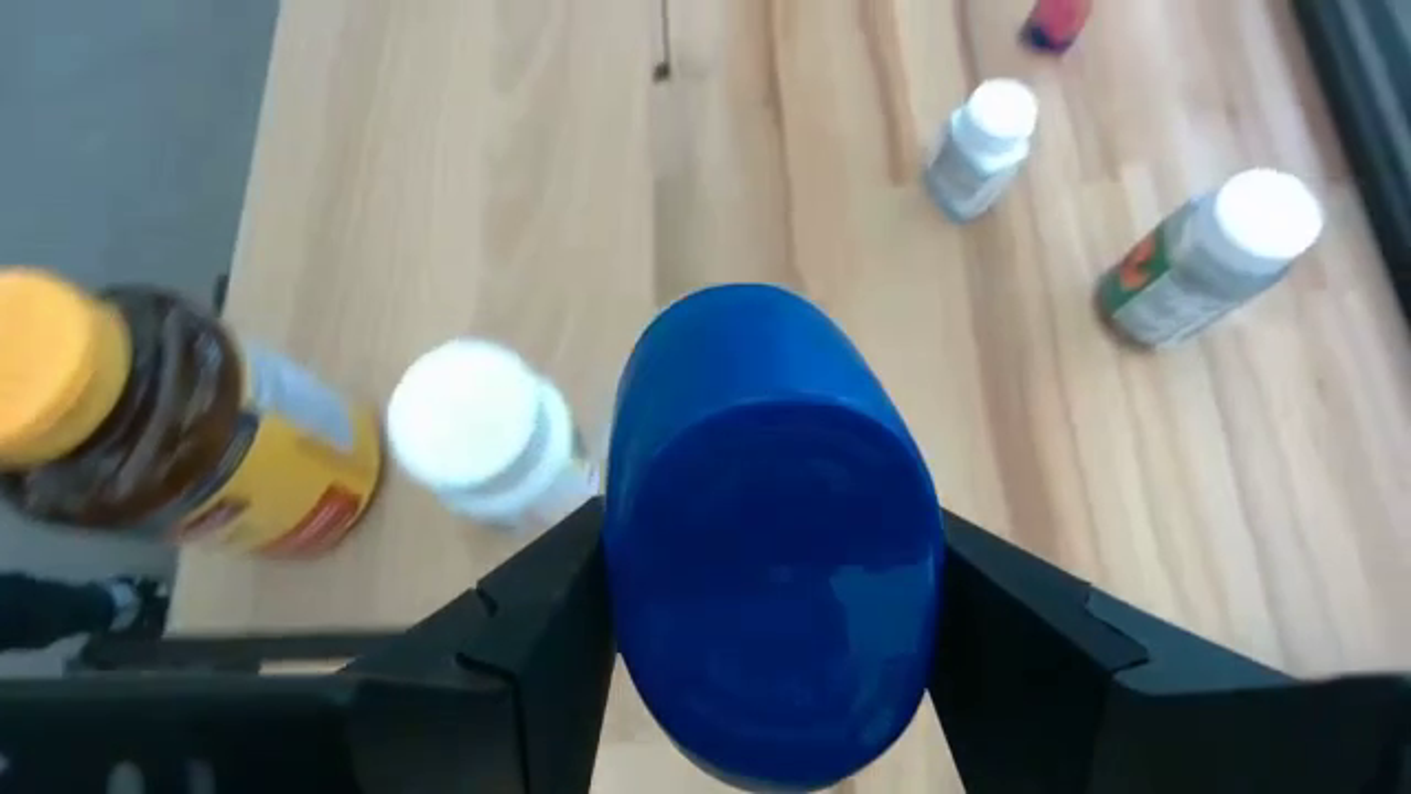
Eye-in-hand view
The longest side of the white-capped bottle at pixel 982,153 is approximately 9.1 cm.
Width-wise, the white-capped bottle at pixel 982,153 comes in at 5.0 cm.
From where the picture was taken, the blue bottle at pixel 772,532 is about 7.9 cm away.
